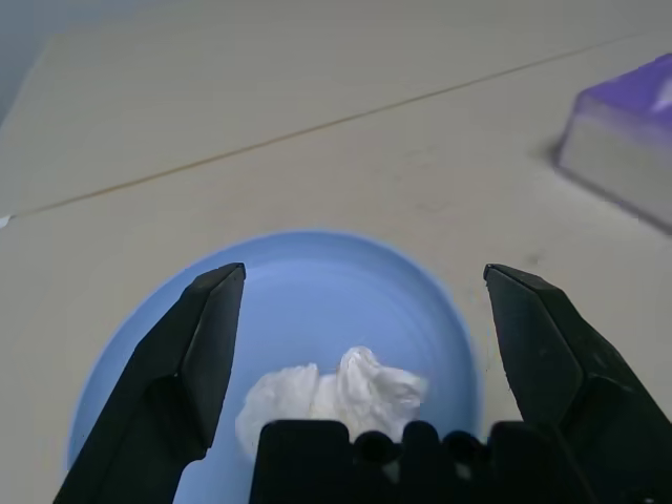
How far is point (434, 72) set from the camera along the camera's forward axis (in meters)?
0.46

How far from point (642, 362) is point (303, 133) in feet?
1.10

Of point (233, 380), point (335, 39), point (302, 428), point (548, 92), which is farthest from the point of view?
point (335, 39)

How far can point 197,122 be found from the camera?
47.4 centimetres

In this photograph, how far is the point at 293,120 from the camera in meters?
0.44

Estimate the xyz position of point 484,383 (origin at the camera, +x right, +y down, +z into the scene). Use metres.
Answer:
(0.080, 0.070, 0.217)

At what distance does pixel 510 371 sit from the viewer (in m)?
0.10

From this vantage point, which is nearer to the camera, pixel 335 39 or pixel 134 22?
pixel 335 39

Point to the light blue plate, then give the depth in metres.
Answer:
[315,282], 0.262 metres

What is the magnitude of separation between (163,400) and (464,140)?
35.2cm

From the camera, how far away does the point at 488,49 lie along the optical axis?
0.48m

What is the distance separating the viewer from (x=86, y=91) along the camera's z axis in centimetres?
60.0

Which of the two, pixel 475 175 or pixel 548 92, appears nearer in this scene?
pixel 475 175

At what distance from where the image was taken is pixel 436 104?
1.366 ft

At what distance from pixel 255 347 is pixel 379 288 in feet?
0.27

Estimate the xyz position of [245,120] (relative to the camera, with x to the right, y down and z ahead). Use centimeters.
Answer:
(-10.0, -14.8, 45.8)

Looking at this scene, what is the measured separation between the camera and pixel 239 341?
9.90 inches

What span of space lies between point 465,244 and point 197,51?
1.818ft
